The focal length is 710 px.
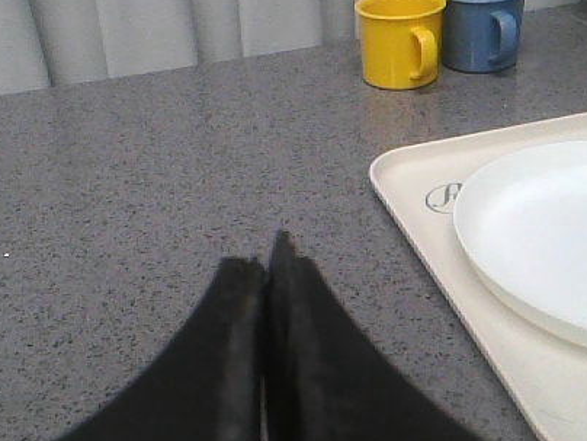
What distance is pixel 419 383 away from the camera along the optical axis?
13.49 inches

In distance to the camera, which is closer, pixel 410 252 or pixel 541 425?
pixel 541 425

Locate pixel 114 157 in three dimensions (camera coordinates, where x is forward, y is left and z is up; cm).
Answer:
(55.5, 14.1, 4.9)

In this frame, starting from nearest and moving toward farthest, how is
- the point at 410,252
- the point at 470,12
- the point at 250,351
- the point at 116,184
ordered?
the point at 250,351
the point at 410,252
the point at 116,184
the point at 470,12

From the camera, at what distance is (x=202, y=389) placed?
0.259 ft

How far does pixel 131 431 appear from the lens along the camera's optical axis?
0.230ft

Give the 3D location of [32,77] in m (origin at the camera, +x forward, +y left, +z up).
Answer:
(0.674, 0.253, 0.137)

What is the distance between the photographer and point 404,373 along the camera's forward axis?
348 mm

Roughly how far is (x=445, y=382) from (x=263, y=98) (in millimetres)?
355

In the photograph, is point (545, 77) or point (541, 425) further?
point (545, 77)

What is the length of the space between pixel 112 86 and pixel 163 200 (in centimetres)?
23.7

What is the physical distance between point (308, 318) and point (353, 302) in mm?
298

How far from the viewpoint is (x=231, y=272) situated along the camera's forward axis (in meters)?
0.114

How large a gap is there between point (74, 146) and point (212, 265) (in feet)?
0.716

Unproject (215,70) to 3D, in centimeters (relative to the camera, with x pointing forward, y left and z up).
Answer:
(69.9, 7.8, 14.9)

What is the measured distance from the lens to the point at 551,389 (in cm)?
33.2

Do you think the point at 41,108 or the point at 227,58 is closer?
the point at 41,108

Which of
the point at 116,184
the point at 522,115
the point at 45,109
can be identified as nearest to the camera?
the point at 116,184

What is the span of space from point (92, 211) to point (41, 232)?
3.6cm

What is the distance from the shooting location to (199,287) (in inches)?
16.18

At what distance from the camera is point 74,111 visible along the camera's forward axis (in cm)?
63.8

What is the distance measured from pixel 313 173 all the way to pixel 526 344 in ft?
0.671

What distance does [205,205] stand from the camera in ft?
1.592
